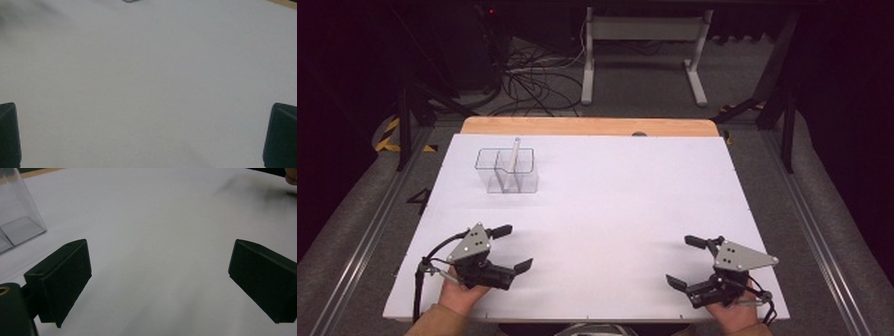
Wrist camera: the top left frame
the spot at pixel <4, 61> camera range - 0.271 m
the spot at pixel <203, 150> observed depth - 0.197 m
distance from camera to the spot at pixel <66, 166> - 0.172 m
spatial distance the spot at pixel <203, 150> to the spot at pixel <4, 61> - 0.224 m
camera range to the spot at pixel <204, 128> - 0.216 m
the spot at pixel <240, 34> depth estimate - 0.369 m
